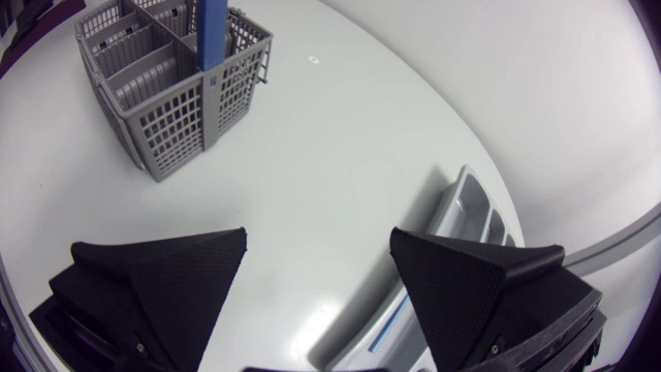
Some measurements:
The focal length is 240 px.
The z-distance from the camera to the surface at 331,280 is 232 mm.
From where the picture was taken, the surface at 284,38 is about 383 mm away.
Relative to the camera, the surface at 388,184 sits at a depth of 321 mm.
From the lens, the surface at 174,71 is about 172 mm away.
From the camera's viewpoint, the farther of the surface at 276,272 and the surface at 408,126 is the surface at 408,126.
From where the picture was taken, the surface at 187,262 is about 62 mm away.
